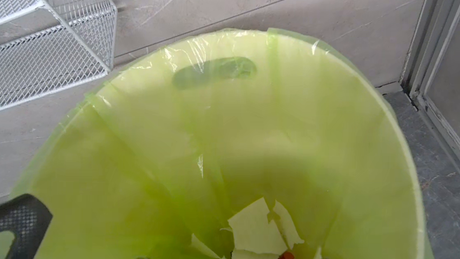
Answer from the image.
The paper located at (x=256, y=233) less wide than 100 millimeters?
Yes.
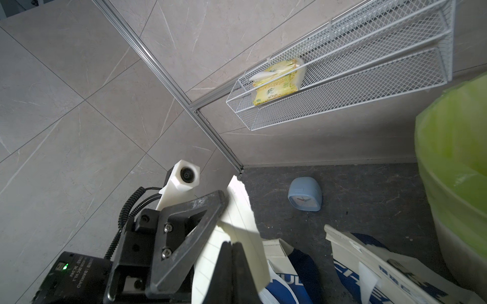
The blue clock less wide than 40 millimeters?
No.
